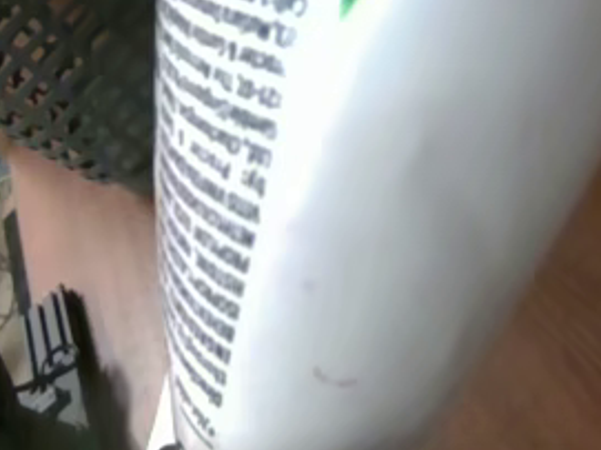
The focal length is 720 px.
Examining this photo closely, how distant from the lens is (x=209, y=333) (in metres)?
0.065

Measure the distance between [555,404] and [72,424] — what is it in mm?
363

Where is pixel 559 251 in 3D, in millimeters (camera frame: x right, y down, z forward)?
(160, 17, 461)

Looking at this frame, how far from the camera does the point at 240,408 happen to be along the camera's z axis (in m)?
0.065

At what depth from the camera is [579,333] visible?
1.407 feet

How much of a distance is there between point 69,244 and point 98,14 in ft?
0.930

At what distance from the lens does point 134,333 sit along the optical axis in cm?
63.8

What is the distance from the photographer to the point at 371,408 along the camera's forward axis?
0.212 feet

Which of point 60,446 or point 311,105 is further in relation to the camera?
point 60,446

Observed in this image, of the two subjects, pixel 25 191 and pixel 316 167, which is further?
pixel 25 191

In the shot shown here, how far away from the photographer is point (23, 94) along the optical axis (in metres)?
0.591

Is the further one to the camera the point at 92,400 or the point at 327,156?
the point at 92,400

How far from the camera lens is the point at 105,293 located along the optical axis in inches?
27.04

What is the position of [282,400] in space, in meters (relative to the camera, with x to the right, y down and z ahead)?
(-0.002, 0.015, 0.064)

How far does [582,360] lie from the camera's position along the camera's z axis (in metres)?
0.420

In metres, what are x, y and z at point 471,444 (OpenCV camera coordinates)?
(0.099, 0.128, 0.429)

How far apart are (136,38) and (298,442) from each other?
587mm

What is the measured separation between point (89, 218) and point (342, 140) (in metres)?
0.749

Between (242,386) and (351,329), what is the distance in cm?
1.1

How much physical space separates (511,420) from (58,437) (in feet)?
1.063

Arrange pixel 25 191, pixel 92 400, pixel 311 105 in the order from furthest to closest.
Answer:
1. pixel 25 191
2. pixel 92 400
3. pixel 311 105

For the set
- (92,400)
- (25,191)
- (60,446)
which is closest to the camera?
(60,446)

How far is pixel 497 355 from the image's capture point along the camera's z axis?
1.470 ft
